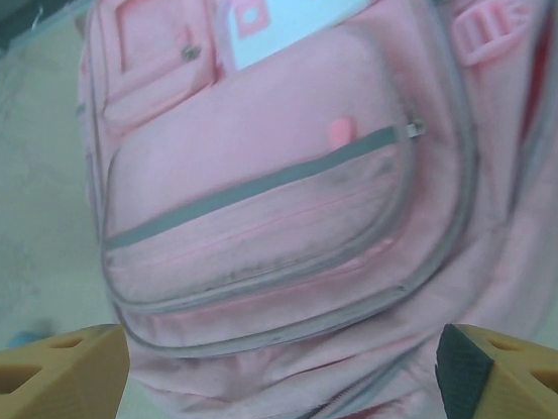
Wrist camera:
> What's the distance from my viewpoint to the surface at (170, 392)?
24.2 centimeters
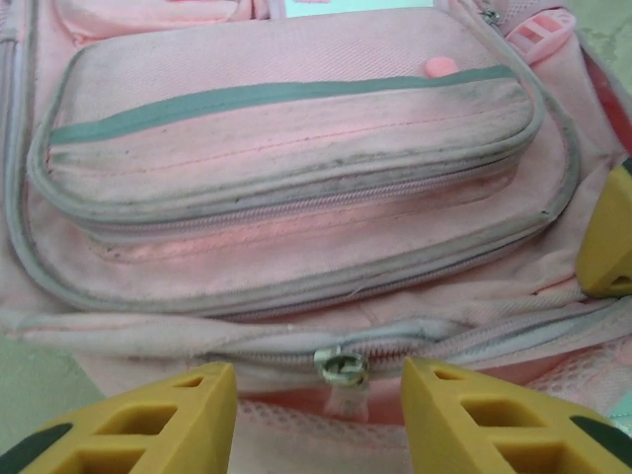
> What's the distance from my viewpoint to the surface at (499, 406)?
7.2 centimeters
